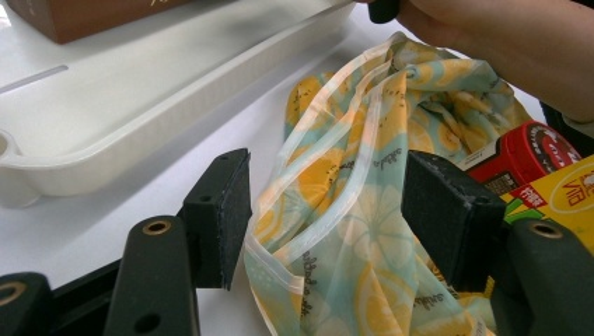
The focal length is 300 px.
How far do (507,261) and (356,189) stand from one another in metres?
0.071

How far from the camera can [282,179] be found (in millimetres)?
143

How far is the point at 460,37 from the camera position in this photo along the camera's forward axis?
0.767ft

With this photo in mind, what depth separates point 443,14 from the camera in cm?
22.0

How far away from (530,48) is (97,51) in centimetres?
29.1

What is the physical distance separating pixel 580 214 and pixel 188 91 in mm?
198

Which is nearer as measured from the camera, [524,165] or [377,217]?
[377,217]

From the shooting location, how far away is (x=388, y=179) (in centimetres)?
13.3

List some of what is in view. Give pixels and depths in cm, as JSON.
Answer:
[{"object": "lemon-print fabric bag", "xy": [364, 210], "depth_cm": 12.8}]

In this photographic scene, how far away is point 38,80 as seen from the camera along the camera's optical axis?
0.158m

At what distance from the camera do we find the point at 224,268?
0.253 ft

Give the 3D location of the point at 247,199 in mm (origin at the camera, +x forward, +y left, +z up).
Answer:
(100, 16, -11)

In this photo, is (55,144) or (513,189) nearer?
(55,144)

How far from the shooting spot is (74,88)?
0.164 m

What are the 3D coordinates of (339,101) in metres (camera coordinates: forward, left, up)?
(0.196, -0.029, 0.043)

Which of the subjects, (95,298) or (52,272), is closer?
(95,298)

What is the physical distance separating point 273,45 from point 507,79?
192mm

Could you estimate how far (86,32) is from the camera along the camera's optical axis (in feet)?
0.578
